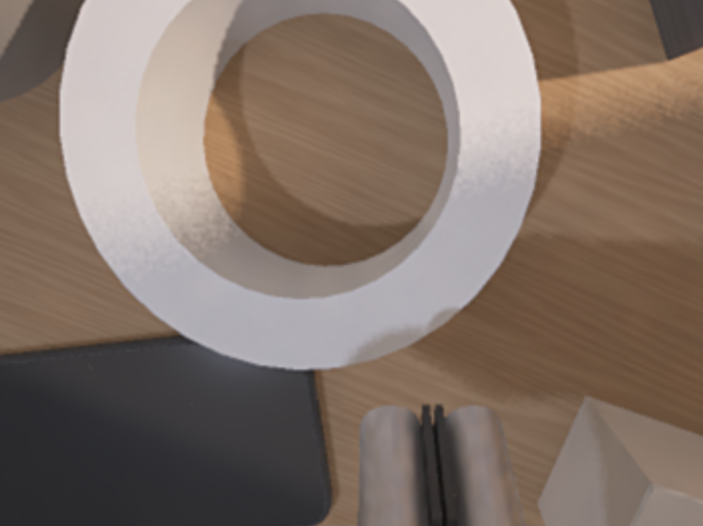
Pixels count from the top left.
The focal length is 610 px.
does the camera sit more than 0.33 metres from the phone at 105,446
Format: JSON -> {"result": false}
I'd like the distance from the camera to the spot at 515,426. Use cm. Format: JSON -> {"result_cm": 20.0}
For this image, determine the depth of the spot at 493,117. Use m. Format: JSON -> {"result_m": 0.139}
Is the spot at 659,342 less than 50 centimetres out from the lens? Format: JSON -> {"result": true}
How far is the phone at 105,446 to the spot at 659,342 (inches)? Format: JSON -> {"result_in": 7.3}
